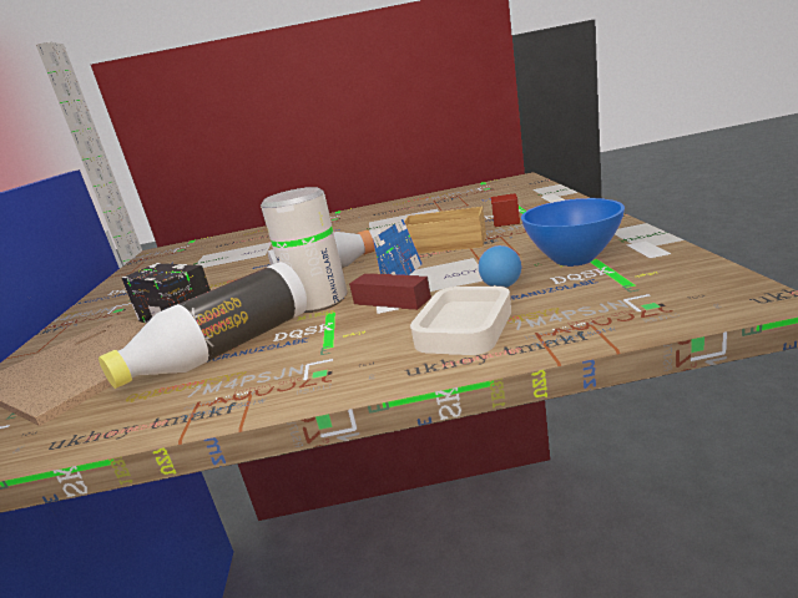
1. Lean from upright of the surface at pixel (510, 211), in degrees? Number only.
0
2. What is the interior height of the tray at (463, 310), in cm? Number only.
1.2
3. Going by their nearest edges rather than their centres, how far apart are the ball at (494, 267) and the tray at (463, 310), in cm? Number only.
2.2
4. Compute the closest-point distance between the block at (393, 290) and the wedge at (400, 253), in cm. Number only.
1.9
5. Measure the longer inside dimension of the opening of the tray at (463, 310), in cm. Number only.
7.9
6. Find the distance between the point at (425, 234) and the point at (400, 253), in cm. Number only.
7.4
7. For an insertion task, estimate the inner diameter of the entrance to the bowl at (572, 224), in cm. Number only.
9.6
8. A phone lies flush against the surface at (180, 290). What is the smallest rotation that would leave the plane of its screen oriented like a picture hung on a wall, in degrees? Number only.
0
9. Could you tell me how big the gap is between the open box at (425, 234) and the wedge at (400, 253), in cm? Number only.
3.7
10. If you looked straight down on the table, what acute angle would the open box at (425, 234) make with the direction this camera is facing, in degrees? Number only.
73
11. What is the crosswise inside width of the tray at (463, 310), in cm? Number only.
5.6
